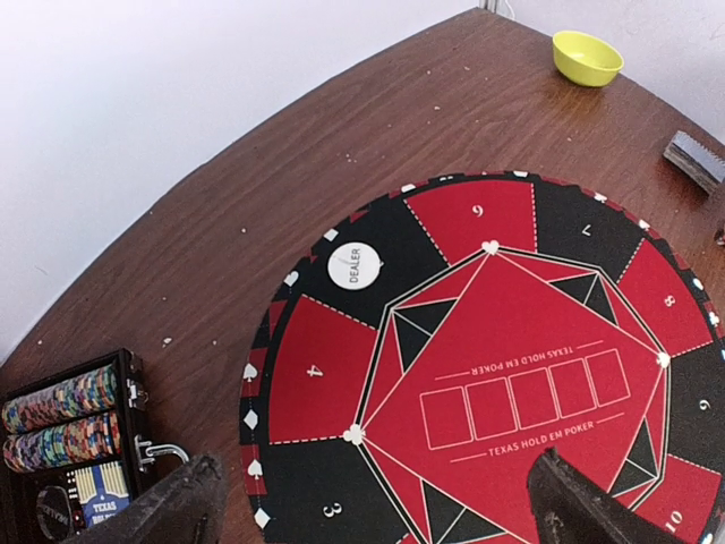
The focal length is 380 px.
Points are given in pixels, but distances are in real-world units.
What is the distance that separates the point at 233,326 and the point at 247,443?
0.108 meters

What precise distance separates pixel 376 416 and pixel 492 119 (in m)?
0.369

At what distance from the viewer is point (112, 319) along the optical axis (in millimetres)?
350

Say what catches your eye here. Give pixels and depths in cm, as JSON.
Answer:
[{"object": "mat", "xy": [510, 227], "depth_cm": 35.5}]

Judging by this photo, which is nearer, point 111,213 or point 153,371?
point 153,371

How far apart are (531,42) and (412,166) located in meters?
0.376

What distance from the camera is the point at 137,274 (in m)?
0.372

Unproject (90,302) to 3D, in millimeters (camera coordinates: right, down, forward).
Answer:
(-333, 22, 363)

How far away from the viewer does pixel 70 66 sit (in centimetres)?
25.0

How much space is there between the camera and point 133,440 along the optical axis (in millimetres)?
262

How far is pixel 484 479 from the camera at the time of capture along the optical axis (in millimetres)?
259

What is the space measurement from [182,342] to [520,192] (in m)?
0.373

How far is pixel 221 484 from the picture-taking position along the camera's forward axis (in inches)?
3.66

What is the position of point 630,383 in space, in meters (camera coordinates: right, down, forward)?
(0.227, 0.088, 0.276)

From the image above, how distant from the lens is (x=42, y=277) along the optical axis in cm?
35.2

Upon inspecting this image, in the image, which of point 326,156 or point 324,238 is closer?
point 324,238

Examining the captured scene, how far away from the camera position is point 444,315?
1.054ft

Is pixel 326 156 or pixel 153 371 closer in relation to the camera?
pixel 153 371
